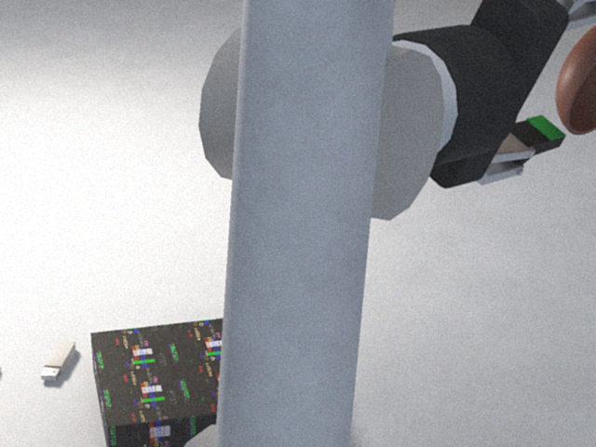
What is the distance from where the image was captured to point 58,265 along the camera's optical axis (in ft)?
4.171

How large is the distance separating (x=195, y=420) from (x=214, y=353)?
3.41 inches

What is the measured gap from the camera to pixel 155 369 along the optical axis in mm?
1035

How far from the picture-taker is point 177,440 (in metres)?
0.981

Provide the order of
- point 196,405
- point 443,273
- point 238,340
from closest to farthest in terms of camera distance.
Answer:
point 238,340, point 196,405, point 443,273

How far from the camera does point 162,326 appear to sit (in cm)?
109.4

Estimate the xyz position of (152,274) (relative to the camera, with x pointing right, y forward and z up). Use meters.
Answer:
(-0.127, 1.254, -0.044)

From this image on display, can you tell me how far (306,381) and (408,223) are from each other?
69.9 cm

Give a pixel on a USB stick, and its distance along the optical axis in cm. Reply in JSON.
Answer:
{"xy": [59, 360], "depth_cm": 110.1}

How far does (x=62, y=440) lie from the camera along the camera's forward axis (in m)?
1.015

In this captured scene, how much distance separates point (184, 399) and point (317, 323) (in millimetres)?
364

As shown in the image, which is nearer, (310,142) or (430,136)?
(310,142)

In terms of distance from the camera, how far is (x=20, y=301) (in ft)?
3.970

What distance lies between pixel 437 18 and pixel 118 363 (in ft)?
3.446

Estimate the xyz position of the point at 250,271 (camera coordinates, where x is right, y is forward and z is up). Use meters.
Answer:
(-0.022, 0.651, -0.022)

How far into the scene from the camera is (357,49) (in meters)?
0.618

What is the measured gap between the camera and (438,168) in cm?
84.8

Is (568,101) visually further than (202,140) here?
Yes
